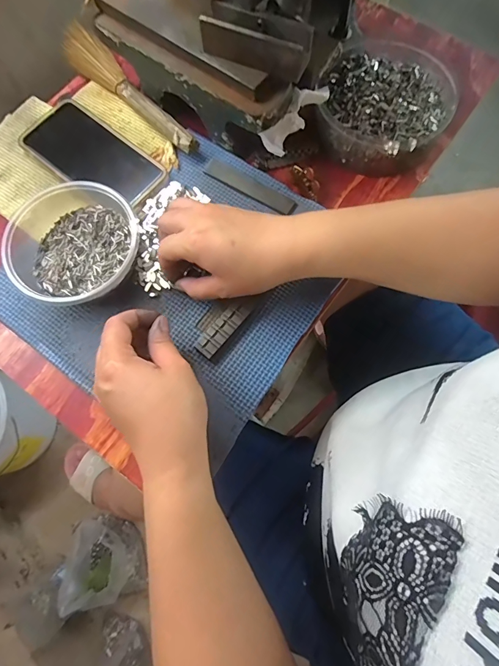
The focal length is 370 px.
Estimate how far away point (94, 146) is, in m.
0.379
